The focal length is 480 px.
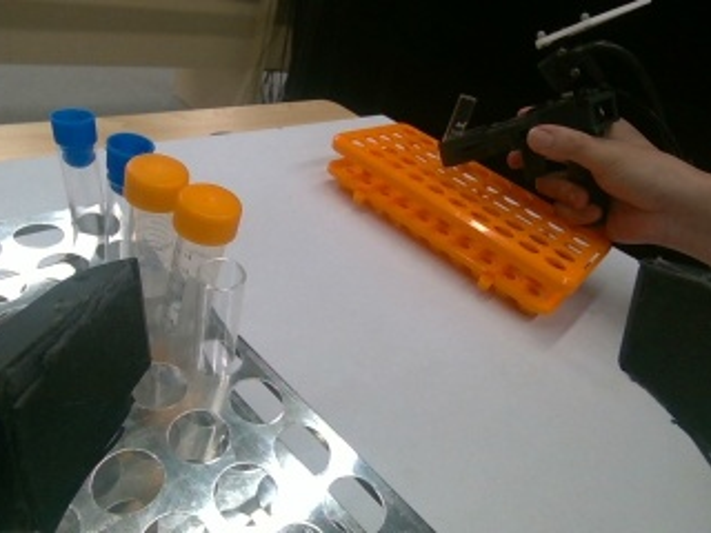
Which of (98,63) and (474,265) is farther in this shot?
(98,63)

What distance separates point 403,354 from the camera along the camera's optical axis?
1.031 ft

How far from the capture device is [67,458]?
0.214 ft

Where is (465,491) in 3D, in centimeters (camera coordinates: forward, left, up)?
(24.8, -5.6, -11.5)

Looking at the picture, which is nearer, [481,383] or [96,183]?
[96,183]

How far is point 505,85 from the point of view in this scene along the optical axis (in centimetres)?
115.6

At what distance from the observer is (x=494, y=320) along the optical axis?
0.372 meters

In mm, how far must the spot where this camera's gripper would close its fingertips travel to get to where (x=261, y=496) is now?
77

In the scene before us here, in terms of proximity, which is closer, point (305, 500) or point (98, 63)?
point (305, 500)

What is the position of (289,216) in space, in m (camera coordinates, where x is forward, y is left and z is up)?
(0.405, 0.056, 0.042)

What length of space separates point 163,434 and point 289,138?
0.432 metres

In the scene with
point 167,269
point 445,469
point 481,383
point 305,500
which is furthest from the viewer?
point 481,383

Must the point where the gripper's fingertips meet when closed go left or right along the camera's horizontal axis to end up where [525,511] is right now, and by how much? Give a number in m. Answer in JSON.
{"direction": "right", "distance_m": 0.082}

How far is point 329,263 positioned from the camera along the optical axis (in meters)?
0.370

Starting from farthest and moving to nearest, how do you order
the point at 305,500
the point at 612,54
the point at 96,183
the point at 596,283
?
1. the point at 596,283
2. the point at 612,54
3. the point at 96,183
4. the point at 305,500

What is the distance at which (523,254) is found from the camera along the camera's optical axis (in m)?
0.366

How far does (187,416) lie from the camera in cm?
15.1

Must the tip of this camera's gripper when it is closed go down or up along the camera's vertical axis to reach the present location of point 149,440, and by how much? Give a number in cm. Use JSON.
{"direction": "down", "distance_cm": 5.0}

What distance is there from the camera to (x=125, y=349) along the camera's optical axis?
0.263ft

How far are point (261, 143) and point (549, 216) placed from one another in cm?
29.2

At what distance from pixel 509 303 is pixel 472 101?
0.572 feet

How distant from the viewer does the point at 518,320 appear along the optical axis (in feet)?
1.250

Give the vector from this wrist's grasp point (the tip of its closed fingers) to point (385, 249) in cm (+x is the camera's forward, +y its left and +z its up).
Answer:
(29.4, -2.0, 1.6)

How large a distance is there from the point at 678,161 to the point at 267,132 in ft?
1.250

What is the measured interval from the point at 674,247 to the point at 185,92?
6.644 feet

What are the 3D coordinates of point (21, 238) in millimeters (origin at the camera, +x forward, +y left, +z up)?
(190, 137, 11)

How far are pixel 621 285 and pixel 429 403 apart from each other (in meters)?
0.291
